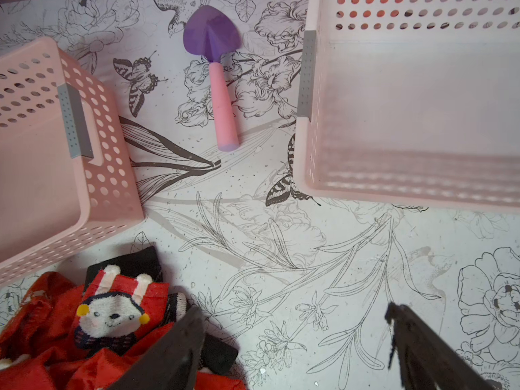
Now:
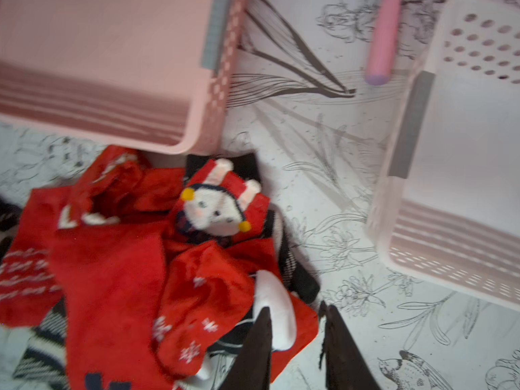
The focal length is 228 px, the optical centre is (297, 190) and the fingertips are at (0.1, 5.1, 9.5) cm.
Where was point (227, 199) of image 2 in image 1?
[123, 299]
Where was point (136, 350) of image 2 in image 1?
out of view
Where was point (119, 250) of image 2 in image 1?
out of view
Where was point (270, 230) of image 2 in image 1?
[174, 312]
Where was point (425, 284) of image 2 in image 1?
[337, 311]
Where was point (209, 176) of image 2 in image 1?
[100, 286]
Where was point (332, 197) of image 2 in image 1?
[227, 259]
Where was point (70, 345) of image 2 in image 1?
out of view
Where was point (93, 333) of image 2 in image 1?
out of view
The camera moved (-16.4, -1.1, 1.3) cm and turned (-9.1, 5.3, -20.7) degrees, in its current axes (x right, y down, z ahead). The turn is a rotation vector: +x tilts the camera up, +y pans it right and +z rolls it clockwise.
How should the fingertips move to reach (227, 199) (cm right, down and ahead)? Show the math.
Match in image 1: (123, 299)
Lens distortion: small
With the camera's turn undone = (123, 299) rotated by (9.1, -5.3, 20.7) degrees = (73, 192)
Parallax in x = 73 - 227 = -154 px
Pixels from centre = 73 - 297 = -224 px
Depth = (focal length * move right - pixels from centre * move ahead) / parallax = (228 * (-16.4) - (-224) * 1.3) / (-154) = (-3739.2 - (-291.2)) / (-154) = -3448 / (-154) = 22.4 cm
Right of the camera = (x - centre x) * depth / focal length = (227 - 297) * 22.4 / 228 = -6.9 cm
Down from the camera = (y - centre y) * depth / focal length = (199 - 190) * 22.4 / 228 = 0.9 cm
Offset = (right, down, depth) - fingertips = (-6.9, 0.9, 22.4) - (0.1, 5.1, 9.5) = (-7.0, -4.2, 12.9) cm
Would closing now pinch that exact spot? no
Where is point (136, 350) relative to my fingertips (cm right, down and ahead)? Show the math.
Match in image 1: out of view, so can't triangulate
Estimated depth ~ 17.7 cm
Right of the camera ~ -12.6 cm
Down from the camera ~ 11.7 cm
Offset = (right, down, depth) - fingertips = (-12.6, 11.7, 17.7) - (0.1, 5.1, 9.5) = (-12.7, 6.6, 8.2) cm
Would closing now pinch that exact spot? no
